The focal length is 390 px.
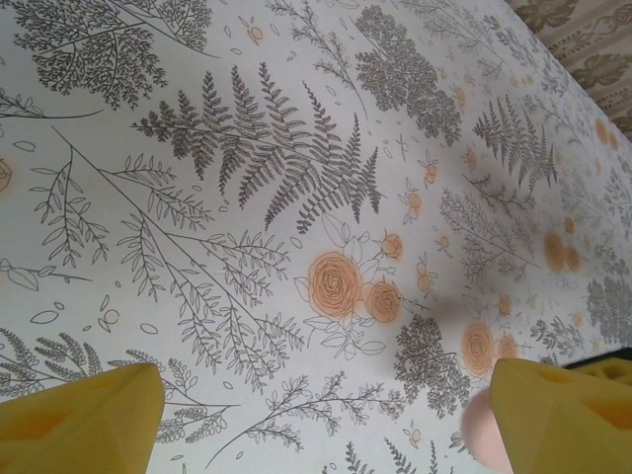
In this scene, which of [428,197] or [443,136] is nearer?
[428,197]

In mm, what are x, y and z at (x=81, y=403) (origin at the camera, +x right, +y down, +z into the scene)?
(-43, 30, 69)

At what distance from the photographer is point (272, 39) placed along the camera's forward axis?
23.9cm

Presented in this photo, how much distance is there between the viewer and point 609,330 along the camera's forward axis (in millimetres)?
448

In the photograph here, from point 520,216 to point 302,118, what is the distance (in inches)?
9.99

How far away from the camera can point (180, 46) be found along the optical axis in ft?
0.668

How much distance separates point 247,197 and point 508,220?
0.864 feet

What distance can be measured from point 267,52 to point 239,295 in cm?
14.8

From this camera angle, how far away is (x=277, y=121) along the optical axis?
0.231 meters

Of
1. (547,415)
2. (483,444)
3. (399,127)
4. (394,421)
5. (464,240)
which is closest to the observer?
(547,415)

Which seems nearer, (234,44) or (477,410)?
(477,410)

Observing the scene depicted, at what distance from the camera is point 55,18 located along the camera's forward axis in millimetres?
172

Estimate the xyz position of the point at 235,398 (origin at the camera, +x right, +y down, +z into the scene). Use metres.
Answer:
(-0.041, 0.080, 0.189)

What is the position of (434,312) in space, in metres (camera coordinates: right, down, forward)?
(0.084, 0.055, 0.281)

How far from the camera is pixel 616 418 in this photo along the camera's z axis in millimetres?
66

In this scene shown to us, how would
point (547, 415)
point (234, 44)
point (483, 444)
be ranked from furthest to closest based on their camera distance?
1. point (234, 44)
2. point (483, 444)
3. point (547, 415)

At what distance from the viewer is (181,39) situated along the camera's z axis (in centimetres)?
20.4

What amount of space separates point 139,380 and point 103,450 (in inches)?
0.55

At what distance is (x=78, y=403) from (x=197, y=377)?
0.390ft

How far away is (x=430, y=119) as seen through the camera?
31.8cm

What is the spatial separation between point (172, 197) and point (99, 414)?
13.5 centimetres

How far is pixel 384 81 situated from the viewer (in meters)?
0.293

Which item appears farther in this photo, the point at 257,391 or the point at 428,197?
the point at 428,197
